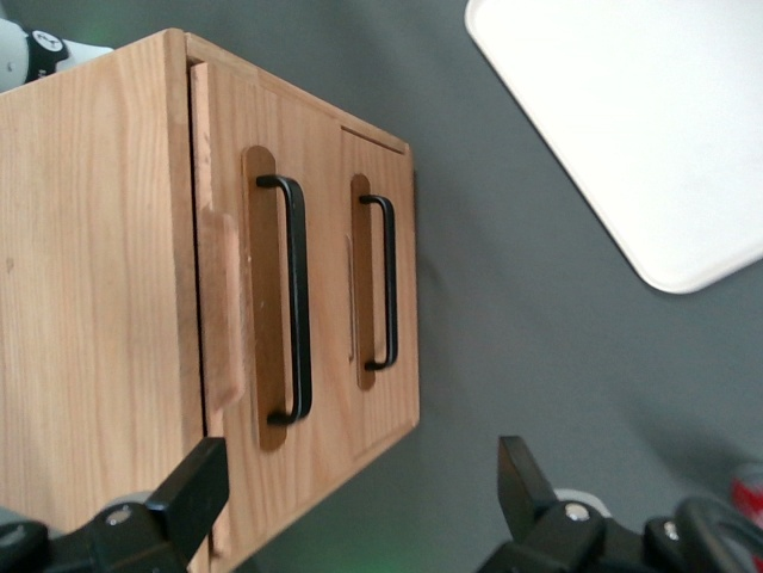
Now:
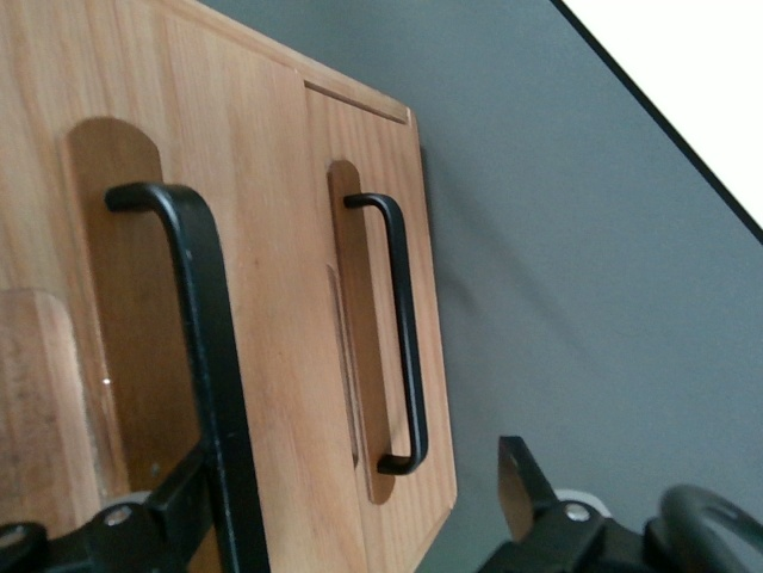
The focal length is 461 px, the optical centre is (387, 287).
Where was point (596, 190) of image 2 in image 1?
[523, 208]
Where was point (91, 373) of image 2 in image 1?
[243, 255]
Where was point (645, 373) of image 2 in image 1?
[547, 331]
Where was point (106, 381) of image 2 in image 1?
[249, 259]
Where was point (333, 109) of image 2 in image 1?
[357, 143]
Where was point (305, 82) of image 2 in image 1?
[342, 127]
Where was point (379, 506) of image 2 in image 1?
[363, 392]
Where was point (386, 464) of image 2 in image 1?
[370, 365]
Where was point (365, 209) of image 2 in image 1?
[371, 205]
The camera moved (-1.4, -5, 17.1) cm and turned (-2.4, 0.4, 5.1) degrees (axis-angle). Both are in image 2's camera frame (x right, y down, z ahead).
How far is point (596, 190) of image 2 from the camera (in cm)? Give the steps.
Match in image 1: (523, 208)
Lens distortion: small
Without the rotation = (523, 208) rotated by (2.4, -0.4, -5.1) degrees = (512, 176)
Shift in x = 512 - 596 = -84 px
Pixels from centre = 512 - 387 = 125 px
Depth = (focal length * move right - pixels from centre * move ahead) / shift = (461 * (-1.4) - 125 * 17.1) / (-84) = (-645.4 - 2137.5) / (-84) = -2782.9 / (-84) = 33.1 cm
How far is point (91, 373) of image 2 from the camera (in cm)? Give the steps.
Match in image 1: (243, 255)
Lens distortion: small
Without the rotation = (243, 255) rotated by (2.4, -0.4, -5.1) degrees = (236, 249)
Shift in x = 236 - 91 = 145 px
Pixels from centre = 236 - 387 = -151 px
Depth = (focal length * move right - pixels from centre * move ahead) / shift = (461 * (-1.4) - (-151) * 17.1) / 145 = (-645.4 - (-2582.1)) / 145 = 1936.7 / 145 = 13.4 cm
